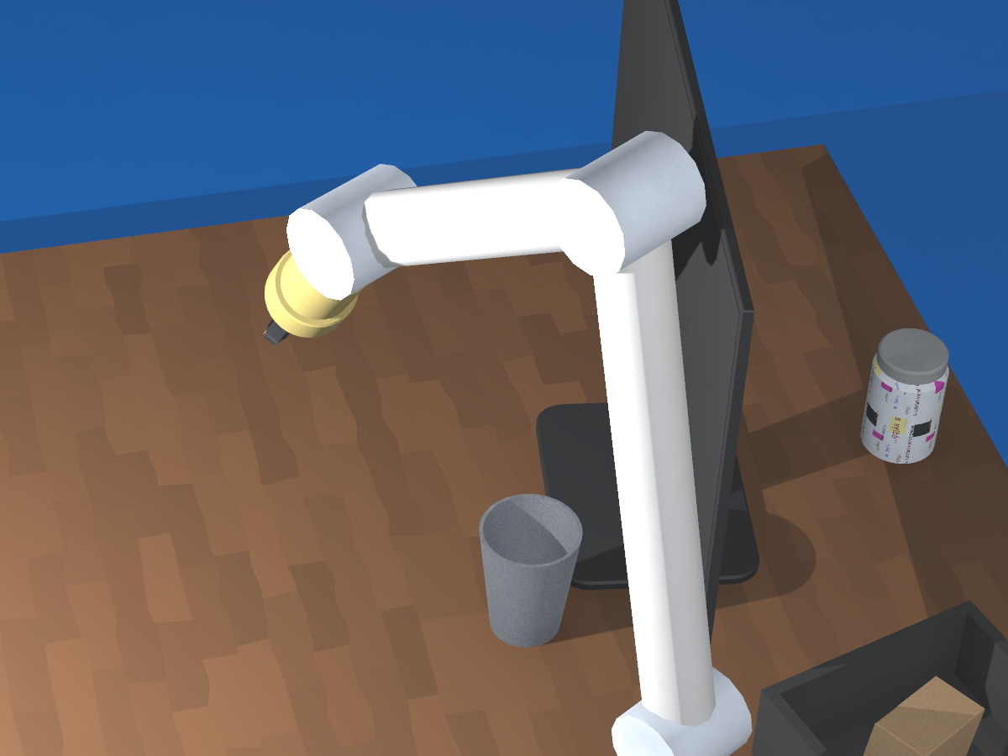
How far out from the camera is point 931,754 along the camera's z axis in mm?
2062

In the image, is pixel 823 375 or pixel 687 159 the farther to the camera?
pixel 823 375

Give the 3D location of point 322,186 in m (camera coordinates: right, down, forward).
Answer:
(-0.266, -0.281, 4.112)

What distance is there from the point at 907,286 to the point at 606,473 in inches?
66.29

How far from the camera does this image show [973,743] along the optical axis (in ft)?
7.213

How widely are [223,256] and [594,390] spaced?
383 millimetres

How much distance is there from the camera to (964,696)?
211.7 cm

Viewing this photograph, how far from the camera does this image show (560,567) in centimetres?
219.2

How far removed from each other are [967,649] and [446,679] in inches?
16.34

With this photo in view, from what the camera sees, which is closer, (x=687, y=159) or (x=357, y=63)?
(x=687, y=159)

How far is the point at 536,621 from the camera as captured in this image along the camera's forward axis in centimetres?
223.4

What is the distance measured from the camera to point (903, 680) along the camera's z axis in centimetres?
221.8

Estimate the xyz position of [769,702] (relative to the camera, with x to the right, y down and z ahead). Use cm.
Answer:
(20.2, 24.7, 213.1)

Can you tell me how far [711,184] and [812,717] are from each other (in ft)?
1.495

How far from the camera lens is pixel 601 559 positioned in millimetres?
2323

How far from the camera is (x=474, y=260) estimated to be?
2.620m

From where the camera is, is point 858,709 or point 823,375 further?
point 823,375
